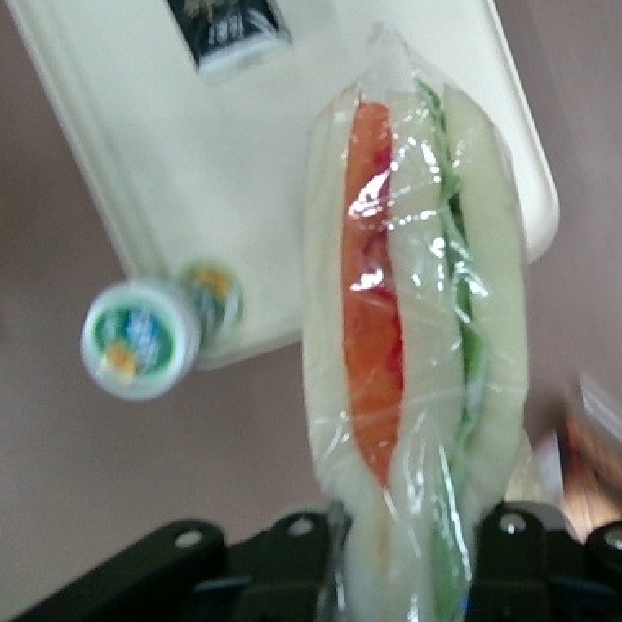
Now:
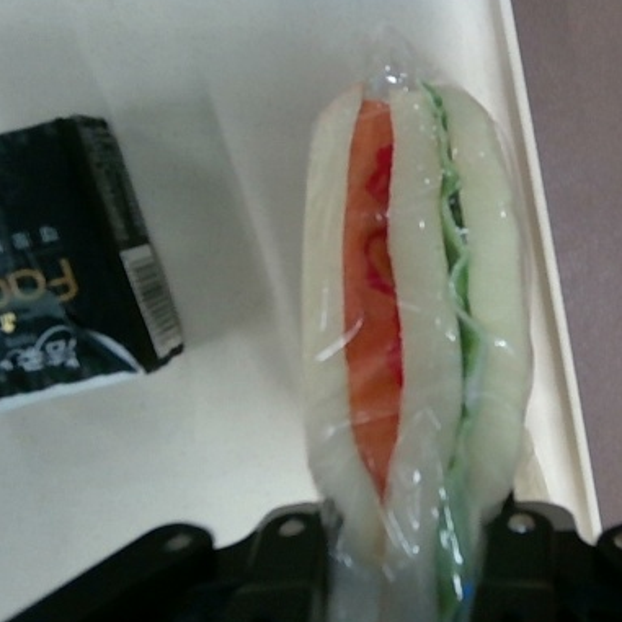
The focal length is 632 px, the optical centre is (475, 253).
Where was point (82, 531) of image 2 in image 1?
[252, 161]
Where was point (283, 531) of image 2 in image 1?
on the gripper
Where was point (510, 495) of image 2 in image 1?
on the gripper
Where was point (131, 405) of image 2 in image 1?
[269, 84]
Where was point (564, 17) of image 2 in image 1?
out of view
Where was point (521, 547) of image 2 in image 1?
on the gripper
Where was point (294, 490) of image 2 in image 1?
hidden
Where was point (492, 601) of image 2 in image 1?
on the gripper
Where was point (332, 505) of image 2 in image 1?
on the gripper
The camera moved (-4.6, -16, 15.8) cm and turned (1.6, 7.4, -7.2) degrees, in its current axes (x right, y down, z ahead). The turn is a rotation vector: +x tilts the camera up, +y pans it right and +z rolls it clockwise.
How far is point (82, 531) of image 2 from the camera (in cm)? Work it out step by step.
Same point in image 1: (252, 161)
Lens distortion: small
Corrected for the turn = (252, 161) rotated by (-1.6, -7.4, 7.2) degrees = (170, 141)
Shift in y = 141 - 531 = -390 px
Pixels from centre = 141 - 253 = -112 px
Depth = (focal length * move down - pixels from centre * move ahead) / shift = (632 * (-16) - (-112) * 15.8) / (-390) = (-10112 - (-1769.6)) / (-390) = -8342.4 / (-390) = 21.4 cm
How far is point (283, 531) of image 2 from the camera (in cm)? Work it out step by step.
Same point in image 1: it moves with the camera, so can't triangulate
Depth: about 10.6 cm
